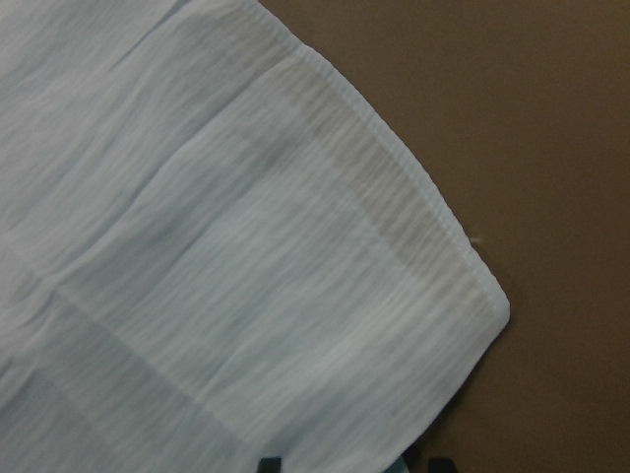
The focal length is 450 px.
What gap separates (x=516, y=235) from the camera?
17.4cm

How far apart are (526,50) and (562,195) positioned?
69 millimetres

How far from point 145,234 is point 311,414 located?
0.333ft

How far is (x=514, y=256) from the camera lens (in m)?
0.172

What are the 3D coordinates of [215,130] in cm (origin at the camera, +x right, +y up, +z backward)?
(-4.6, 4.7, -20.6)

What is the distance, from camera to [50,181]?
0.686ft

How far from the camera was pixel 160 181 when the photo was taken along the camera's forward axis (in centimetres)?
20.2

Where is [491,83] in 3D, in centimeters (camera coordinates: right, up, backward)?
(7.6, 6.5, -19.6)

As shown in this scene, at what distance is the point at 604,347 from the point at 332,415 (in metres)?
0.098

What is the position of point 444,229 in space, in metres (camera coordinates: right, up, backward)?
(0.050, 0.002, -0.178)

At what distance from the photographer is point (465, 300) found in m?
0.169

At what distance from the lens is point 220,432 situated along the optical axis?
0.166m

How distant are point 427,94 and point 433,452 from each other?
0.143 meters

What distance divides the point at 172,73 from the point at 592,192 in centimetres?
19.0

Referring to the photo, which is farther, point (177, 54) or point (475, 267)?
point (177, 54)

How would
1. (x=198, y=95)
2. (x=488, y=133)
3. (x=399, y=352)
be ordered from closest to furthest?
(x=399, y=352) < (x=488, y=133) < (x=198, y=95)

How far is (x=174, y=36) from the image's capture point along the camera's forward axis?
8.86 inches

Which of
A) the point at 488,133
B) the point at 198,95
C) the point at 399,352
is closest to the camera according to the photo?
the point at 399,352

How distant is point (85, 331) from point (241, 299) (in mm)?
66

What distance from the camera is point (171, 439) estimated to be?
0.551 feet

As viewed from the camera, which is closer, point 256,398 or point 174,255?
point 256,398

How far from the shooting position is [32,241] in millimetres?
201

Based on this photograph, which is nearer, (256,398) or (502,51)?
(256,398)
